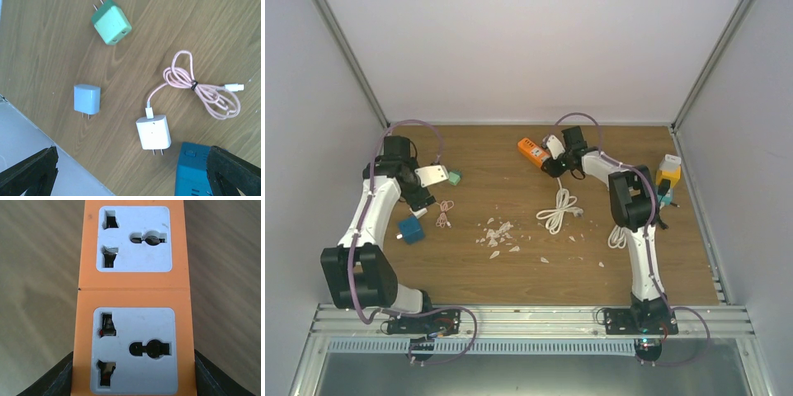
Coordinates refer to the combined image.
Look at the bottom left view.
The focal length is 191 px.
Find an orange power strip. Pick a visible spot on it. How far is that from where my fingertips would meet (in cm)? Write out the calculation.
Where the fingertips would meet: at (133, 361), depth ≈ 9.6 cm
Orange power strip: at (134, 295), depth ≈ 8.3 cm
Forward = object depth − fingertip depth = 8.3 − 9.6 = -1.3 cm
Right of the fingertips ≈ 0.0 cm
Down from the fingertips ≈ -3.3 cm
Total distance = √(forward² + right² + down²) = √((-1.3)² + 0.0² + (-3.3)²) = 3.5 cm
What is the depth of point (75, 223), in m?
0.13
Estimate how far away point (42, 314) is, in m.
0.11
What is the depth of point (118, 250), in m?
0.09
